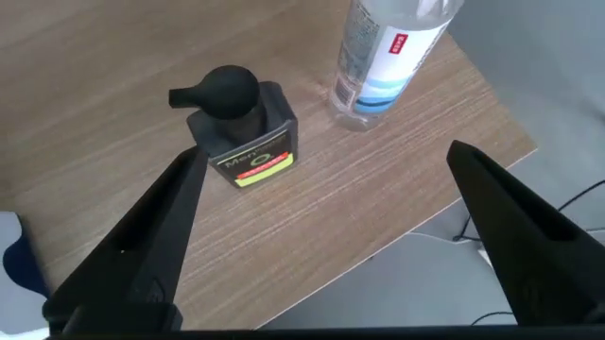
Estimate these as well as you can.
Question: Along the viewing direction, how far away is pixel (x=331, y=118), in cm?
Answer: Looks like 29.1 cm.

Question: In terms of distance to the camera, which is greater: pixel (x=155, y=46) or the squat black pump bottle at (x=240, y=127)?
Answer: Pixel (x=155, y=46) is further.

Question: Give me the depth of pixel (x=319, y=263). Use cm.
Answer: I'd estimate 26.0 cm.

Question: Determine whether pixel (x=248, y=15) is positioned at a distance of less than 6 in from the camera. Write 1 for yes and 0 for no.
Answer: 0

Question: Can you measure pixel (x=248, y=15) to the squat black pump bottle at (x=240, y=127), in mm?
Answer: Best guess: 215 mm.

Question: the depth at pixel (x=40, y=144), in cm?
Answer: The camera is 28.1 cm from pixel (x=40, y=144).

